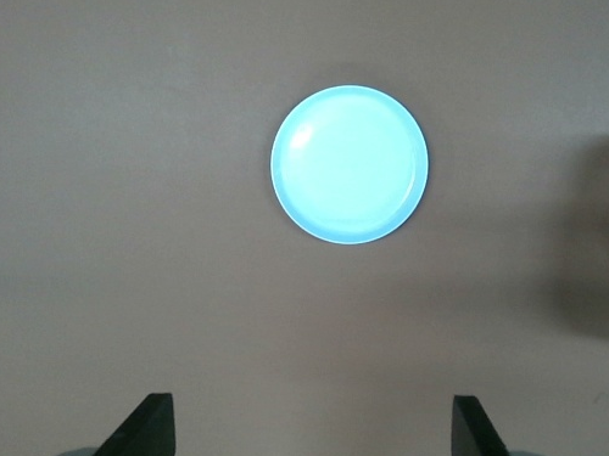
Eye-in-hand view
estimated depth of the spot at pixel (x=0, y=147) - 24 in
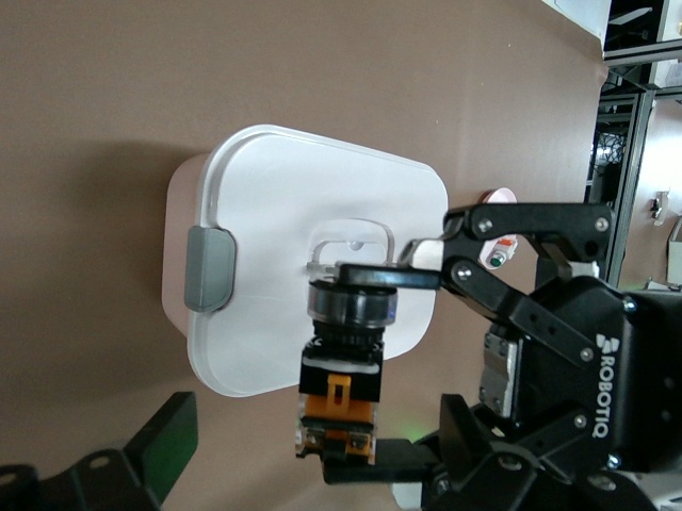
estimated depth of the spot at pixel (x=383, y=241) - 18 in
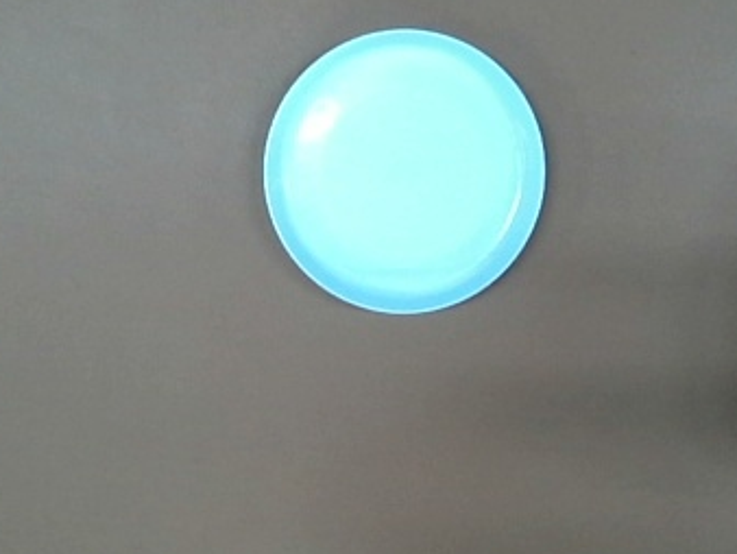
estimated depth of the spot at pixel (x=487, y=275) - 22 in
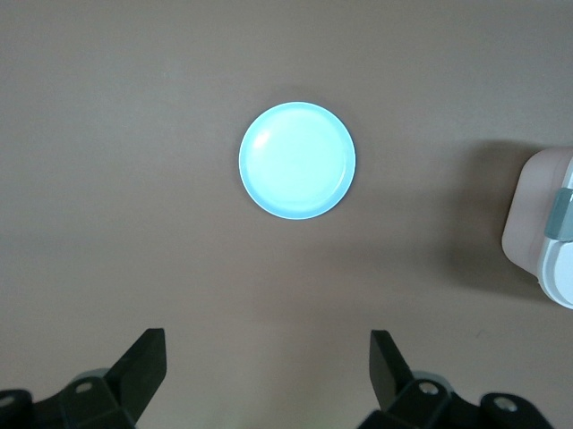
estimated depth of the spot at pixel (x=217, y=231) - 24 in
